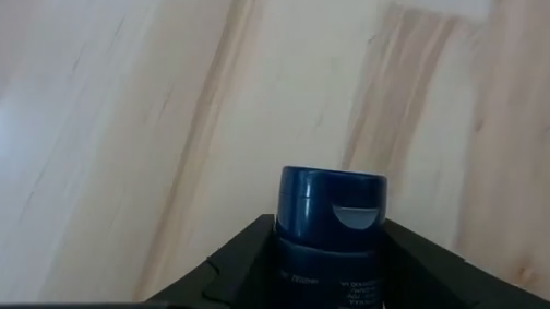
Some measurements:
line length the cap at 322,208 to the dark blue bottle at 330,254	1.1 centimeters.
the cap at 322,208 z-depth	8.3 centimeters.
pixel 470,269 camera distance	6.9 centimeters.
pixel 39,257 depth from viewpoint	12.1 centimeters.
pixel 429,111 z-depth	12.7 centimeters.
